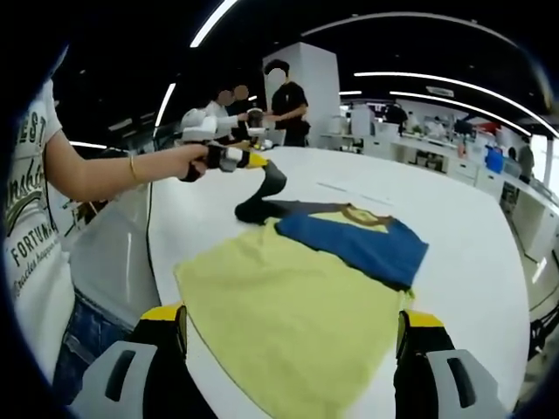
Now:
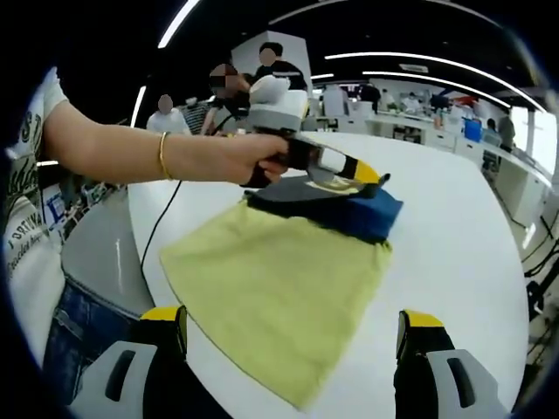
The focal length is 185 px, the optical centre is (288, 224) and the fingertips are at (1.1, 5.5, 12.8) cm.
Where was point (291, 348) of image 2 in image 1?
[306, 388]
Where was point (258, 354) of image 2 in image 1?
[273, 391]
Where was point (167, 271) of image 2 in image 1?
[182, 291]
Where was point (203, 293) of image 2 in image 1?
[218, 320]
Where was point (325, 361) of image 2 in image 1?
[337, 403]
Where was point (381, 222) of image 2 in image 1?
[404, 264]
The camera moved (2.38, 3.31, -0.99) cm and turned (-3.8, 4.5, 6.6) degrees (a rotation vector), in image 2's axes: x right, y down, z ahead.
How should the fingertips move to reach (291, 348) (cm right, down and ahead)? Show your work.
Match in image 1: (306, 388)
Lens distortion: too large to triangulate
Estimated depth ~ 15.8 cm
Right of the camera ~ 0.2 cm
Down from the camera ~ 12.6 cm
From the fingertips = (right, down, depth) - fingertips = (0.2, 12.6, 15.8) - (1.1, 5.5, 12.8) = (-0.9, 7.1, 3.0) cm
Would the fingertips close on that exact spot? no
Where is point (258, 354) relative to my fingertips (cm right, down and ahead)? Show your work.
Match in image 1: (273, 391)
Lens distortion: too large to triangulate
Estimated depth ~ 15.5 cm
Right of the camera ~ -3.1 cm
Down from the camera ~ 13.5 cm
From the fingertips = (right, down, depth) - fingertips = (-3.1, 13.5, 15.5) - (1.1, 5.5, 12.8) = (-4.2, 8.0, 2.7) cm
Would the fingertips close on that exact spot? no
